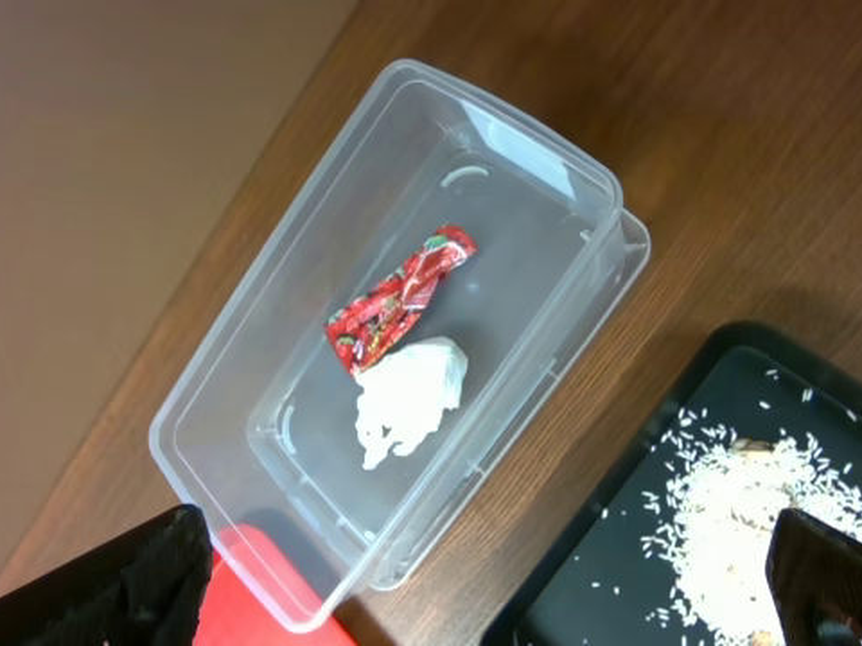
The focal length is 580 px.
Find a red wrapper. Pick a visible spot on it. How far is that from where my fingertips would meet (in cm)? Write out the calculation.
Where the fingertips would meet: at (487, 534), depth ≈ 9.5 cm
Red wrapper: at (395, 298), depth ≈ 43.5 cm
Forward = object depth - fingertip depth = 43.5 - 9.5 = 34.0 cm
Right of the fingertips ≈ -6.9 cm
Down from the fingertips ≈ -5.1 cm
Straight-line distance = sqrt(forward^2 + right^2 + down^2) = sqrt(34.0^2 + (-6.9)^2 + (-5.1)^2) = 35.1 cm
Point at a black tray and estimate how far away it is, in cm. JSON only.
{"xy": [629, 566], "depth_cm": 36.4}
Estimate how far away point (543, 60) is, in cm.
44.8
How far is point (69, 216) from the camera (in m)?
0.437
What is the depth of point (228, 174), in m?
0.523
